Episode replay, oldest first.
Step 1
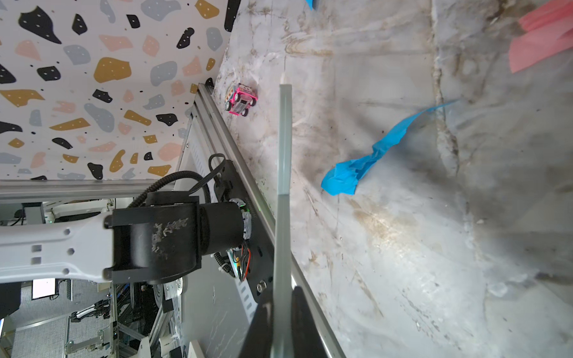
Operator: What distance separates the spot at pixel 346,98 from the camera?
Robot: about 7.8 inches
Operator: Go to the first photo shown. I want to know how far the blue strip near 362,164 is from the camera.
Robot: about 6.8 inches
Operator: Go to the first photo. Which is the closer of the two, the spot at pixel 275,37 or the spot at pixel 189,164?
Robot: the spot at pixel 275,37
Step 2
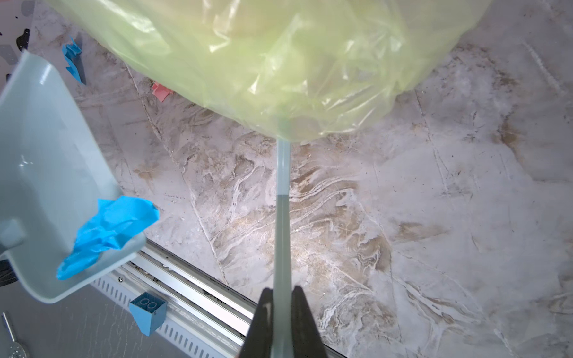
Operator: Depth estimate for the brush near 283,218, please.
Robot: about 4.2 inches
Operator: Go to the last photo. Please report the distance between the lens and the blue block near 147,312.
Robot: about 13.7 inches
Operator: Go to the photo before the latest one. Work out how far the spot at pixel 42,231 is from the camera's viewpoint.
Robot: about 8.0 inches
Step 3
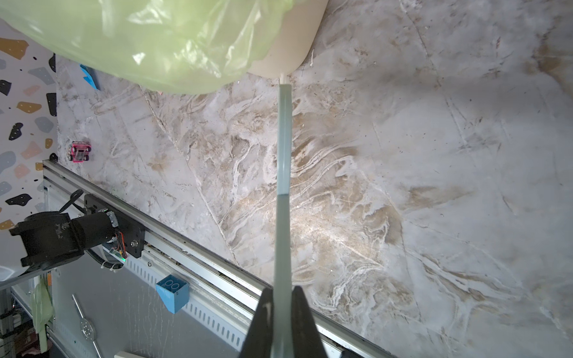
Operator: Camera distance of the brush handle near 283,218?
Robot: about 4.6 inches
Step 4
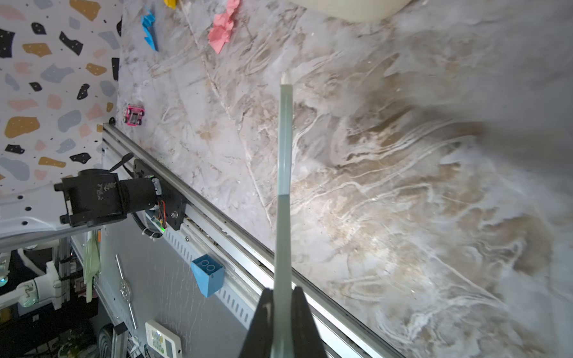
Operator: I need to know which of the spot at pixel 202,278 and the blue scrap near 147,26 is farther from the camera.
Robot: the blue scrap near 147,26
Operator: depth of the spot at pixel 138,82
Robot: about 18.7 inches
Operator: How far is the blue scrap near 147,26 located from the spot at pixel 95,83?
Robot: about 10.5 inches
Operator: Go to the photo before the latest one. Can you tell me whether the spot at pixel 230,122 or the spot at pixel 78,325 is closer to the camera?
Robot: the spot at pixel 230,122
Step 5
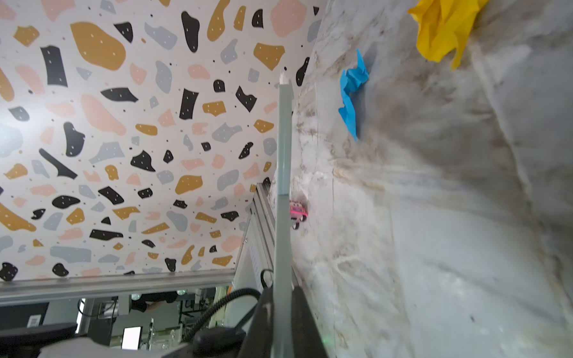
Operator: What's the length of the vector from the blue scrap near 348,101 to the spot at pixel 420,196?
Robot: about 4.4 inches
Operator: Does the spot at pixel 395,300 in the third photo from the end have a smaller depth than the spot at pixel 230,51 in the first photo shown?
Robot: yes
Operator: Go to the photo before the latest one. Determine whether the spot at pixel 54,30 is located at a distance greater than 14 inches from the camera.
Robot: yes
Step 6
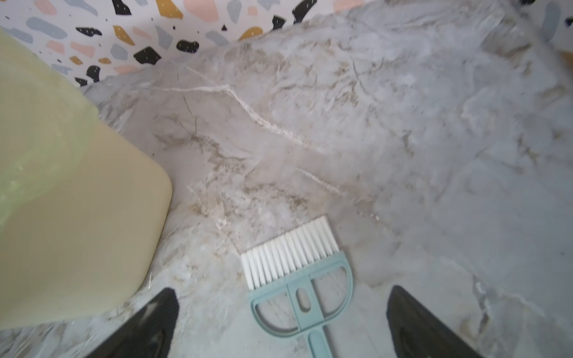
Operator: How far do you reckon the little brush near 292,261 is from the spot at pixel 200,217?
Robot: about 5.3 inches
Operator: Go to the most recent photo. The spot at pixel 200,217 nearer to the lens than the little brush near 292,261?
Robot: no
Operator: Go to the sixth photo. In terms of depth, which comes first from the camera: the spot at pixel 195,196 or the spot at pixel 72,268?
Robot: the spot at pixel 72,268
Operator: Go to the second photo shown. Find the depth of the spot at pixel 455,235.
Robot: about 10.7 inches
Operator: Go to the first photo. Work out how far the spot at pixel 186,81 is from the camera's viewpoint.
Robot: about 18.0 inches
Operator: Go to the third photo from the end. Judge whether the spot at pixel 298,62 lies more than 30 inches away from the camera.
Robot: no
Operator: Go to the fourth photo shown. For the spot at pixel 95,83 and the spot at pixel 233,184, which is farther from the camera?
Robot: the spot at pixel 95,83
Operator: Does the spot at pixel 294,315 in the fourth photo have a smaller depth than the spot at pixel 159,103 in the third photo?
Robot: yes
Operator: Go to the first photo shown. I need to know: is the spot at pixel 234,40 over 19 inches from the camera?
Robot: no
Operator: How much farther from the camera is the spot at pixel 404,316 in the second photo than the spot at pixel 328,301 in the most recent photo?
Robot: 3.1 inches
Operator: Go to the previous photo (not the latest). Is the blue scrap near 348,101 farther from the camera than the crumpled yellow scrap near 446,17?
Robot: yes
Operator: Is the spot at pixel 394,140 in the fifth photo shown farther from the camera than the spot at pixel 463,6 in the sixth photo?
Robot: no
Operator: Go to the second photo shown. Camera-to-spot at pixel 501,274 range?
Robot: about 10.4 inches
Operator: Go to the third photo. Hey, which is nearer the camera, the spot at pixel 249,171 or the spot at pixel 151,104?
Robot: the spot at pixel 249,171
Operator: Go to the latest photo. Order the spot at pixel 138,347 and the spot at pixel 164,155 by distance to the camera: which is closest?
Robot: the spot at pixel 138,347
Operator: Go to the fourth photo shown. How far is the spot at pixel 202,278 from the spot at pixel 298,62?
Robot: about 13.1 inches
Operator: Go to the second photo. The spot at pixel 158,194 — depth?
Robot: about 14.7 inches
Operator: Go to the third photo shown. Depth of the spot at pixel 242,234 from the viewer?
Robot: about 13.6 inches
